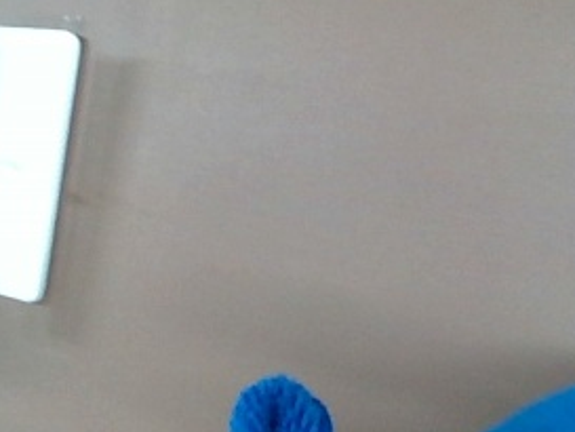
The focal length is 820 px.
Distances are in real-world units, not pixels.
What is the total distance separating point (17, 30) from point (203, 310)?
0.330 m

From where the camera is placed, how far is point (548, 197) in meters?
0.524

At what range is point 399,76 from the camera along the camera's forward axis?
22.89 inches

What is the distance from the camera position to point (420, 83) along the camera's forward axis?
0.574m

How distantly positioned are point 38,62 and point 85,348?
26.3 cm

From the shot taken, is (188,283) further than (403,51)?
Yes

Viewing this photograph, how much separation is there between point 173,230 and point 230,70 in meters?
0.137

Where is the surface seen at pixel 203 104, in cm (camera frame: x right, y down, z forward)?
(-6.7, -9.0, 66.4)

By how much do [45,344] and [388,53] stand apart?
15.61 inches

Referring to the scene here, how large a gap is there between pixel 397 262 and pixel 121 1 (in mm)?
341

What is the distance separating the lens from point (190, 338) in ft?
2.152

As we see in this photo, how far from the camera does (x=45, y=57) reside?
749 millimetres

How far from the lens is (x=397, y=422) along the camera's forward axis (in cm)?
56.5

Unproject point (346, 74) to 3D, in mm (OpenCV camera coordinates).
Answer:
(44, -104, 603)

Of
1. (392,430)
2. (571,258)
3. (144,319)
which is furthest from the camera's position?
(144,319)

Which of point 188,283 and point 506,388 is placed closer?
point 506,388

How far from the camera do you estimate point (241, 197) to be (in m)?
0.641

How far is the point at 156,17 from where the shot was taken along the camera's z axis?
693 millimetres

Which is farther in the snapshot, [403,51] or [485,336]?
[403,51]

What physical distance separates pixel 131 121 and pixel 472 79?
0.974 feet

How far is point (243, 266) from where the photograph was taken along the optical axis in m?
0.636

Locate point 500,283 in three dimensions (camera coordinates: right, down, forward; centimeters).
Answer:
(14.2, 4.5, 53.6)

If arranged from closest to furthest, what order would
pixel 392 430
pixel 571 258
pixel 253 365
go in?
pixel 571 258 < pixel 392 430 < pixel 253 365
